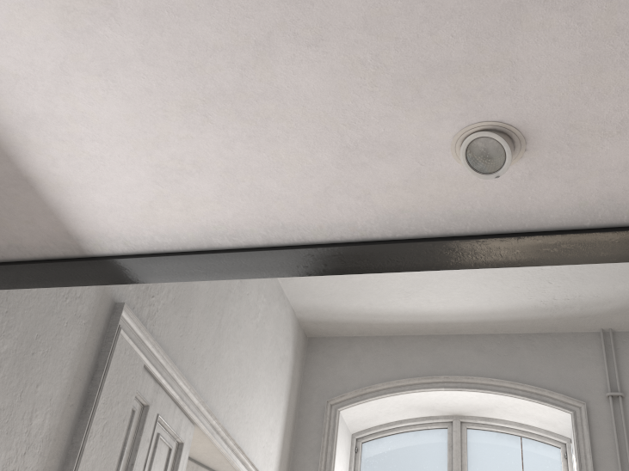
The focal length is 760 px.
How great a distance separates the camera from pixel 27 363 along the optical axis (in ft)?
9.91

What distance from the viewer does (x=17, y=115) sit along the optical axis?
6.55 feet

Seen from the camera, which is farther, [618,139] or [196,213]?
[196,213]

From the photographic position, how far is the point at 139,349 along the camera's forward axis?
388 cm

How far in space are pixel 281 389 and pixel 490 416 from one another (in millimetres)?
1786

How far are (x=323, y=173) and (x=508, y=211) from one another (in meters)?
0.51

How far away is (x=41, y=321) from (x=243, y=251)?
122cm

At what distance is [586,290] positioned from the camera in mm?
5798

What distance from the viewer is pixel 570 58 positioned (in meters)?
1.66

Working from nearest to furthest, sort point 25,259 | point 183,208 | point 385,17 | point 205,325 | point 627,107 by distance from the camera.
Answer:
point 385,17 < point 627,107 < point 183,208 < point 25,259 < point 205,325

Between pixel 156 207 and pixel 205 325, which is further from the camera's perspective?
pixel 205 325

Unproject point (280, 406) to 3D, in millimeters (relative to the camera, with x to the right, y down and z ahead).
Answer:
(-272, 1336, 6028)

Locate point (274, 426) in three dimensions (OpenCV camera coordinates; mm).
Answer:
(-310, 1454, 5857)

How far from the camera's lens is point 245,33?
1693 millimetres

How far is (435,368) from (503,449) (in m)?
0.84

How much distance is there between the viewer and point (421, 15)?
161cm

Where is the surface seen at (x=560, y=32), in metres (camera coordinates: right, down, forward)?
(0.51, -0.43, 1.61)

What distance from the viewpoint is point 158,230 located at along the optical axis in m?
2.35

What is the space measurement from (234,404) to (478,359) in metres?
2.24

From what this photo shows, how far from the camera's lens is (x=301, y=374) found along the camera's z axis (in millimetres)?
6634

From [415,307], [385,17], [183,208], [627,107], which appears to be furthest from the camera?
[415,307]

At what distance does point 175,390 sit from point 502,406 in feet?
10.1
